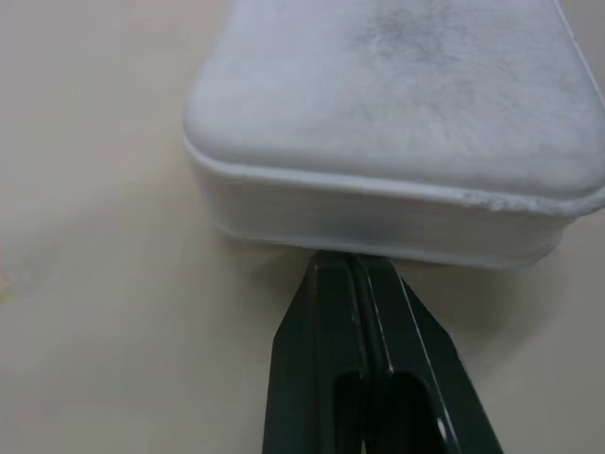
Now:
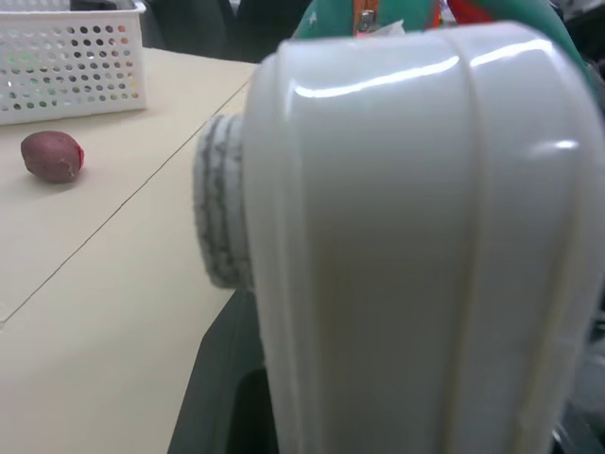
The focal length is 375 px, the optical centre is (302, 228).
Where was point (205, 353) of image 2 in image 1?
on the gripper
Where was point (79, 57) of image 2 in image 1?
out of view
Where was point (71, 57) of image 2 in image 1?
out of view
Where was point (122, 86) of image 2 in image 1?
out of view
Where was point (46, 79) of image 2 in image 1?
out of view
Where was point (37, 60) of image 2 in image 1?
out of view
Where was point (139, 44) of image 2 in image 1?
out of view
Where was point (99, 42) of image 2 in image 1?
out of view
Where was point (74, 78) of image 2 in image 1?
out of view
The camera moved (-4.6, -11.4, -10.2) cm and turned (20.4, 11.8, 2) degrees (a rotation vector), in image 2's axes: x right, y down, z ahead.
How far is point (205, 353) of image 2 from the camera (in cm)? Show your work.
In image 1: it moves with the camera, so can't triangulate
Depth by eye ~ 6.3 cm
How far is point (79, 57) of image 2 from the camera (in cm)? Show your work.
In image 1: out of view, so can't triangulate
Depth by eye ~ 53.0 cm
